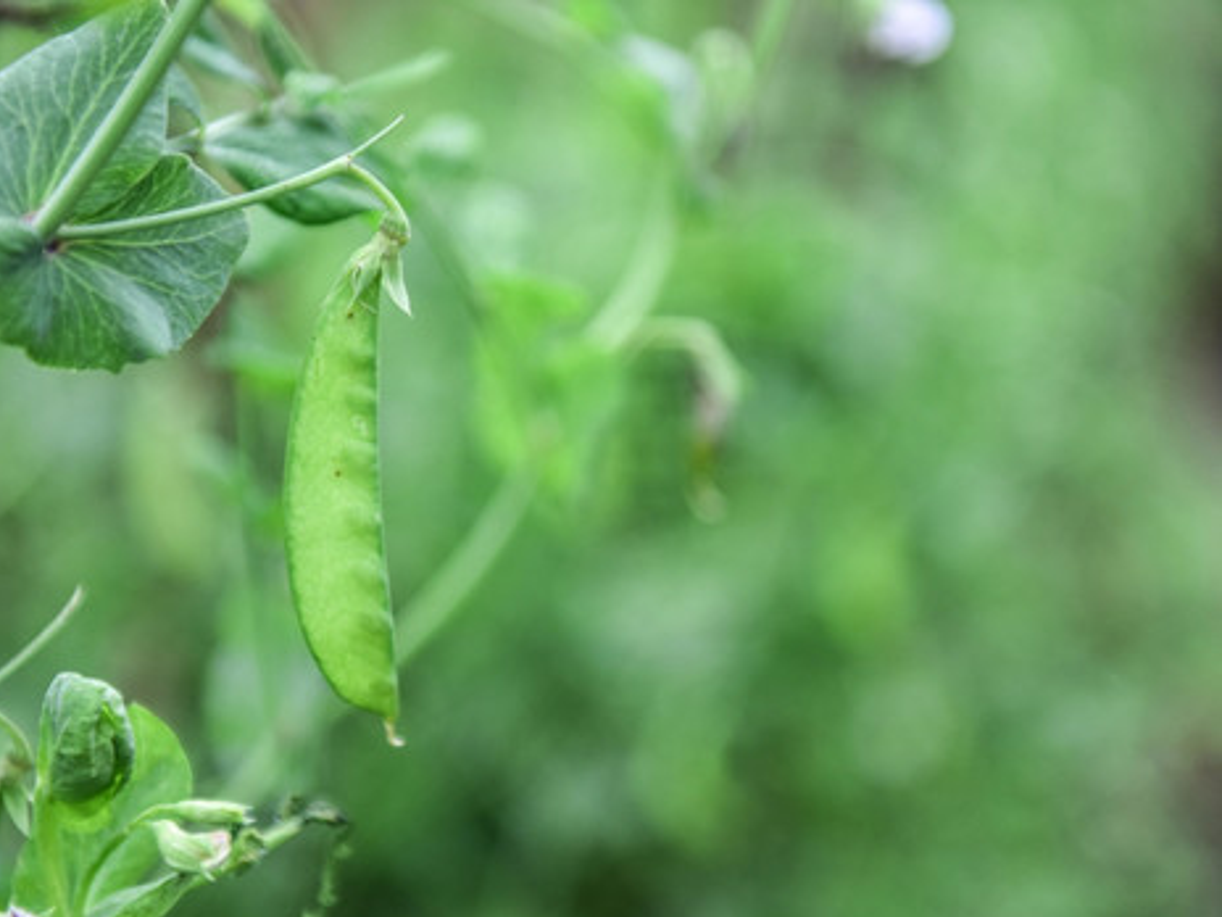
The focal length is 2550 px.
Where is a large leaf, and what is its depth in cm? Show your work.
Position in the image: (119, 280)
Opposite edges: (1, 338), (243, 217)
Size in pixels = √((243 - 1)² + (338 - 217)²) = 271 px
Real size ≈ 3.8 cm
Depth = focal length · real size / size in pixels = 2550 · 3.8 / 271 = 35.8 cm
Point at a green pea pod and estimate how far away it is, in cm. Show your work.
Position in the image: (343, 496)
Opposite edges: (348, 264), (348, 702)
Size in pixels = 702 - 264 = 438 px
Real size ≈ 6.4 cm
Depth = focal length · real size / size in pixels = 2550 · 6.4 / 438 = 37.3 cm
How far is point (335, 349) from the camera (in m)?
0.36
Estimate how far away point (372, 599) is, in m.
0.38
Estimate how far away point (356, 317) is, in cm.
36.3
